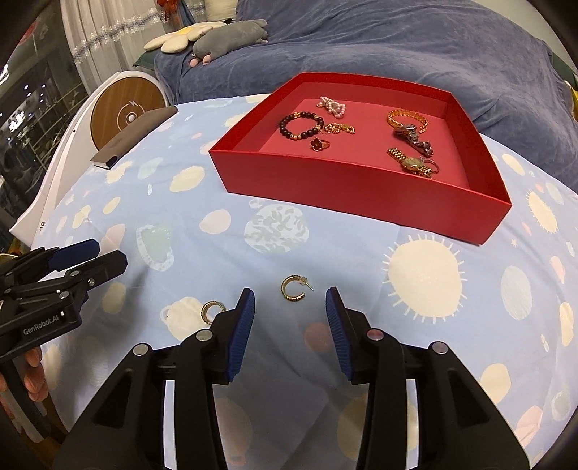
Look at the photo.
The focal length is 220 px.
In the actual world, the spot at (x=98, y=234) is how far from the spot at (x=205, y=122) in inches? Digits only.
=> 9.8
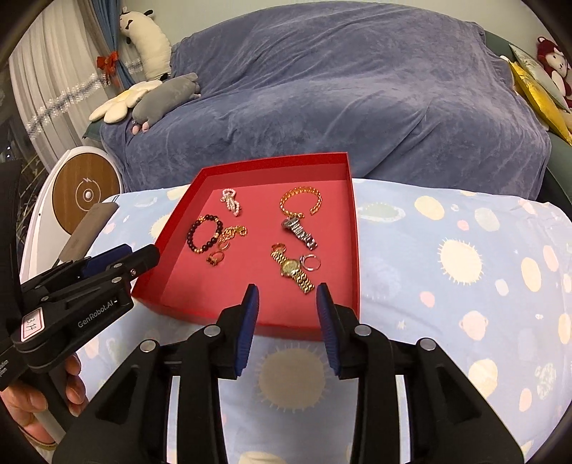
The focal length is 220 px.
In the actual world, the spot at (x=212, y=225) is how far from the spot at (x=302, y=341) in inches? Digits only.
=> 8.4
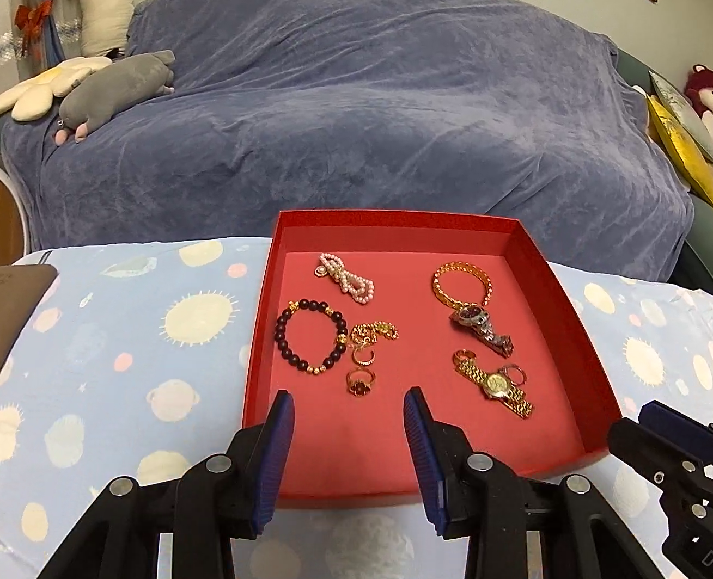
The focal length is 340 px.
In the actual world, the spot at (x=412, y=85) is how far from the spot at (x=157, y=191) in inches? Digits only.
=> 29.9
